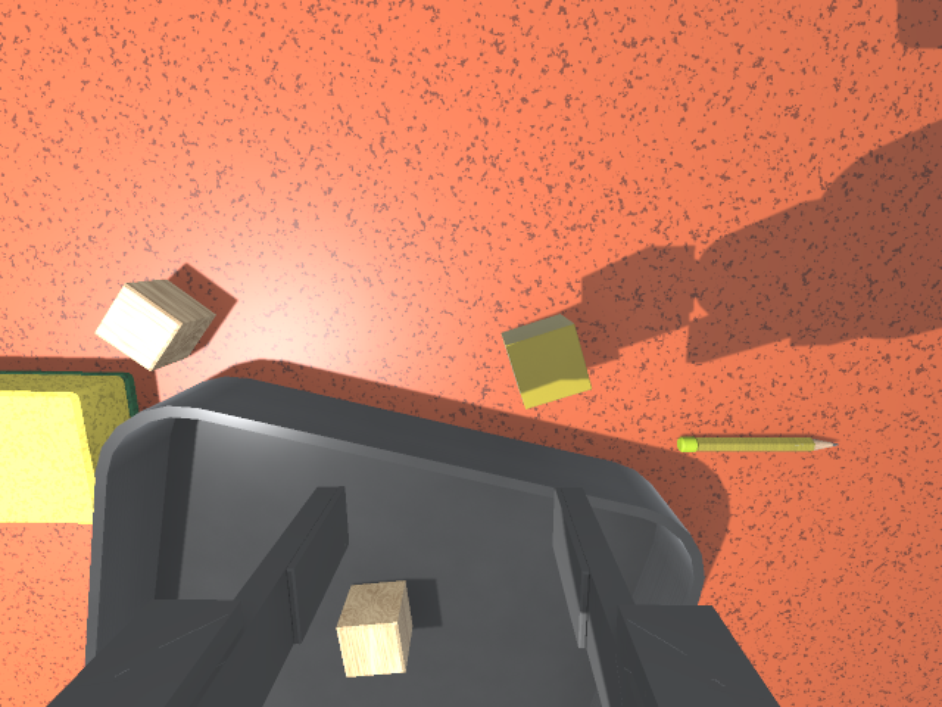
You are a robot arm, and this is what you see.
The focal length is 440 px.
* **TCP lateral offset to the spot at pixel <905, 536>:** 27.0 centimetres to the right
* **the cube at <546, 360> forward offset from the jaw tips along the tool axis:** 8.5 centimetres
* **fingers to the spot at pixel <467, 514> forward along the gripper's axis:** 11.8 centimetres
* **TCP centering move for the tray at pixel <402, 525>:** 3.8 centimetres to the left, then 7.9 centimetres down
